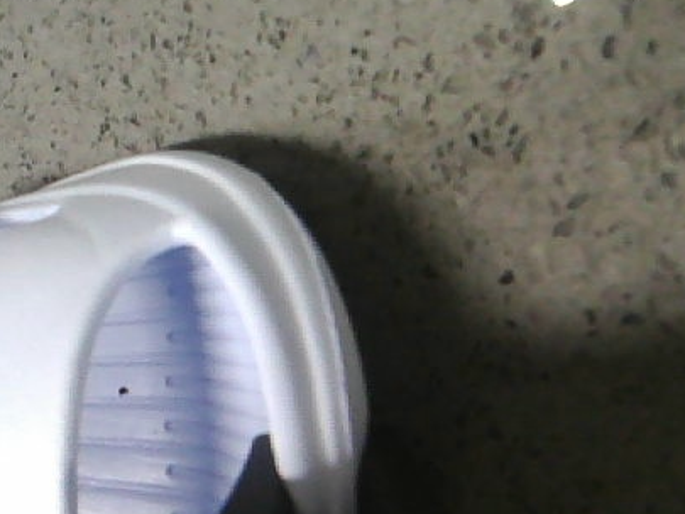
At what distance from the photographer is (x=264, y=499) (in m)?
0.092

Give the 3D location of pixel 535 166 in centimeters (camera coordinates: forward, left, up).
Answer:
(12.3, -2.8, 1.3)

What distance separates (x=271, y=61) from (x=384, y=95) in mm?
28

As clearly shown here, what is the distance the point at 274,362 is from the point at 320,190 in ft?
0.180

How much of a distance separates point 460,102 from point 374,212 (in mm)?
24

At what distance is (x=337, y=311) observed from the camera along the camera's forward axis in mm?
109

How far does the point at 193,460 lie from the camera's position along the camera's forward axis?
150 mm

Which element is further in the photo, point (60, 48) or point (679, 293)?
point (60, 48)

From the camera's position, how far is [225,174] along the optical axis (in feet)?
0.425

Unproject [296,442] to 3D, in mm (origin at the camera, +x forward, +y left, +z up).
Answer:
(98, 5, -22)

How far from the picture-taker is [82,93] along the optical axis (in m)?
0.195

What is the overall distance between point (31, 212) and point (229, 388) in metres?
0.046

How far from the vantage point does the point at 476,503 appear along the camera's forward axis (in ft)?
0.427

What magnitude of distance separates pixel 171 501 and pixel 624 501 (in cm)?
8.0

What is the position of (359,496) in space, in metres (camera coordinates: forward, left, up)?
(0.094, -0.002, -0.027)

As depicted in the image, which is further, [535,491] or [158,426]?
[158,426]

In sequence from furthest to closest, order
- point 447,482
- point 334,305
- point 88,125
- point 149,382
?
1. point 88,125
2. point 149,382
3. point 447,482
4. point 334,305

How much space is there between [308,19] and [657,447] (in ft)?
0.300

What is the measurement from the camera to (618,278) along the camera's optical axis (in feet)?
0.378

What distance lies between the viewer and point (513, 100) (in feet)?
0.409

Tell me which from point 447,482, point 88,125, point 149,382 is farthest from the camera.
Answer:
point 88,125

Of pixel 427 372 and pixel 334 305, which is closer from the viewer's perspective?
pixel 334 305

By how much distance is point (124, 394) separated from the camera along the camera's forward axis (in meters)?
0.155
